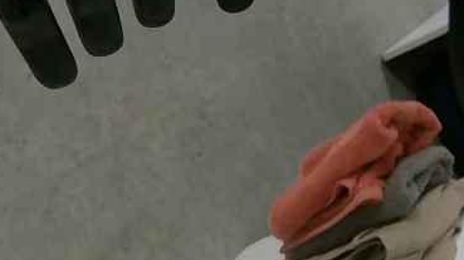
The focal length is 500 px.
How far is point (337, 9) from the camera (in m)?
1.544
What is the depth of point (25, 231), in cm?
69.0
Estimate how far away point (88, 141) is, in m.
0.798
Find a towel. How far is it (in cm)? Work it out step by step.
Pixel: (425, 168)
Endpoints: (306, 257), (450, 153)
Size in the image = √((450 − 306)² + (257 − 153)²) = 178 px
Actual size ≈ 22.9 cm
Distance = focal length × actual size ÷ size in the image = 500 × 22.9 ÷ 178 = 64.3 cm
